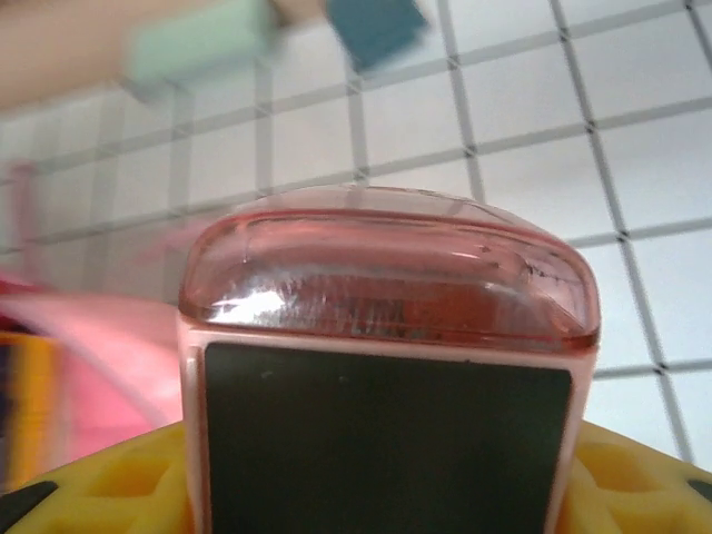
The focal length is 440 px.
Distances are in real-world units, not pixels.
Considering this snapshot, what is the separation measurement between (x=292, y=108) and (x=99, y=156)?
245mm

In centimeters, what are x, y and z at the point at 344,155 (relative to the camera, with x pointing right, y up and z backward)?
(-1.1, 11.2, -42.3)

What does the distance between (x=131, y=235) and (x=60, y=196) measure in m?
0.128

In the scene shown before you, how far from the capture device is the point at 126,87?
1.760 ft

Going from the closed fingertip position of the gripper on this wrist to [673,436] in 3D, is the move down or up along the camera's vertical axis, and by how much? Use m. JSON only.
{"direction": "down", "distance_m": 0.076}

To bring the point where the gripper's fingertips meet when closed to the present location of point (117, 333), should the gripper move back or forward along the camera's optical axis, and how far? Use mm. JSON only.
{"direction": "forward", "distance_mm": 159}

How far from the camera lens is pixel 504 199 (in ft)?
1.211

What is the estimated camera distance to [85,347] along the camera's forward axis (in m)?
0.253

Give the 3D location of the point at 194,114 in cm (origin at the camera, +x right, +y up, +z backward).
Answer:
(-18.2, 17.8, -49.3)

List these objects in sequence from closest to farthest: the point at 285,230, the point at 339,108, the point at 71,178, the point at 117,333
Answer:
the point at 285,230
the point at 117,333
the point at 339,108
the point at 71,178

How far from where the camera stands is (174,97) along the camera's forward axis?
1.670 ft

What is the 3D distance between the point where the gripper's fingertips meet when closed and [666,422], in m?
0.298

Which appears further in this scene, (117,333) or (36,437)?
(36,437)

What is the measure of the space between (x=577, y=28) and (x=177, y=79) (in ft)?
1.381

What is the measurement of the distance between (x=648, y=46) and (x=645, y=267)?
0.200 meters

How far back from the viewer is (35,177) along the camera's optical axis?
1.752 ft

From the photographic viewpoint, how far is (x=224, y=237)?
0.060 metres

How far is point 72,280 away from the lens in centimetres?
47.0

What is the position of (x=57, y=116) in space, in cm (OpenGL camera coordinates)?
(-38.1, 19.9, -55.6)

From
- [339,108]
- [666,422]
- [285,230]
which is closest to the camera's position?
[285,230]

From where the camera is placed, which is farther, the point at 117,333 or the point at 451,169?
the point at 451,169

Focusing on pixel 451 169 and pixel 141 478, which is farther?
pixel 451 169

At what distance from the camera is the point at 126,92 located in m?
0.534

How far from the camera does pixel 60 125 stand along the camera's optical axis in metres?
0.550

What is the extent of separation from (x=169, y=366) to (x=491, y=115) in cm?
33.4

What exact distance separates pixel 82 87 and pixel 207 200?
0.912 feet

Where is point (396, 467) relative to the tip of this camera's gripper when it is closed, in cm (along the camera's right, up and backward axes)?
(0.3, 1.0, 3.8)
